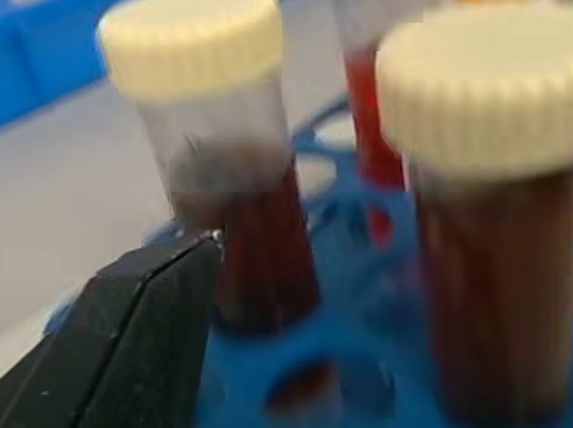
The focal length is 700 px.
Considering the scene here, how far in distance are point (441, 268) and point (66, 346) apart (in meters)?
0.063

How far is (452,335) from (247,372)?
0.055m

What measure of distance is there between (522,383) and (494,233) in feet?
0.109

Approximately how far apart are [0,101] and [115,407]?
38.9cm

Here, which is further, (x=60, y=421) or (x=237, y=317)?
(x=237, y=317)

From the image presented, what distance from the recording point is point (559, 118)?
9.0cm

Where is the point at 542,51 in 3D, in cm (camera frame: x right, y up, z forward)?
(3.6, 2.3, 9.5)

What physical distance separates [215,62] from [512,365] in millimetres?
76

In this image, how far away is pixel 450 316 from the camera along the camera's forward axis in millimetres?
118

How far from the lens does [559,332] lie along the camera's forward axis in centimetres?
11.7

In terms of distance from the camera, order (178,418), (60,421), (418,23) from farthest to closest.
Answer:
1. (418,23)
2. (178,418)
3. (60,421)

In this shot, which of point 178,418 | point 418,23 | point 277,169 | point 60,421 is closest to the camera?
point 60,421

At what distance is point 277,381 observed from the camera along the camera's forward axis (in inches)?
6.04

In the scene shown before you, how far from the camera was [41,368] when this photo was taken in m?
0.069

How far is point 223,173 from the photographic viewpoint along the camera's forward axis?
0.478 ft

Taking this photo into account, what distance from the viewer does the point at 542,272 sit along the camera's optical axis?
0.108 meters

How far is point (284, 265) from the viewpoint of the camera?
160 mm

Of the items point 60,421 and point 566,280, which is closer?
point 60,421

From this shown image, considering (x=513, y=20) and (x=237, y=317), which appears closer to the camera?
(x=513, y=20)

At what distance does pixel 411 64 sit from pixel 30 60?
371mm

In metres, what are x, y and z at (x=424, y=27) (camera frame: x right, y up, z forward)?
(0.022, 0.030, 0.111)

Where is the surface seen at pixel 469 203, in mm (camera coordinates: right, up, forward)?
(28, 2, 103)

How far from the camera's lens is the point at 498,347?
0.381ft
